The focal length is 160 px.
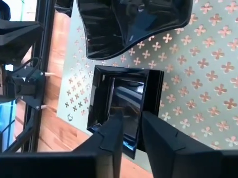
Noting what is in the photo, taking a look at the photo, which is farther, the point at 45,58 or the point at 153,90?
the point at 45,58

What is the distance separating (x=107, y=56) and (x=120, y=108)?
0.148 ft

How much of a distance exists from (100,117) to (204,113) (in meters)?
0.09

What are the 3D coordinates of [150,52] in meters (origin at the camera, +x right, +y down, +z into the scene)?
(0.029, -0.033, 0.144)

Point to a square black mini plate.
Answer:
(123, 110)

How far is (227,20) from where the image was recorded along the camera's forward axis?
11.1 cm

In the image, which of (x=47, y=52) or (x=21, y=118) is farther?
(x=21, y=118)

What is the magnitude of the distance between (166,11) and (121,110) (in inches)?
3.18

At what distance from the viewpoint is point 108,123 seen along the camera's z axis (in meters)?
0.08

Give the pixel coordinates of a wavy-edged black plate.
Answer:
(130, 22)

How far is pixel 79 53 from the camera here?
198 mm

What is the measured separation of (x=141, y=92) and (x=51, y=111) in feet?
1.47

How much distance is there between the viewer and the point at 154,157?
3.17 inches

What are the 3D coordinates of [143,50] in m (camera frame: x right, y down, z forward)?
(0.023, -0.036, 0.149)

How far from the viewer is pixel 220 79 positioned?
114mm

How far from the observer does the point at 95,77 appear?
0.480 feet

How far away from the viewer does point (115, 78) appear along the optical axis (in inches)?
5.60

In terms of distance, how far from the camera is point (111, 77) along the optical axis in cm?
14.5

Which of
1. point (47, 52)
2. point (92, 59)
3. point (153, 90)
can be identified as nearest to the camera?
point (153, 90)
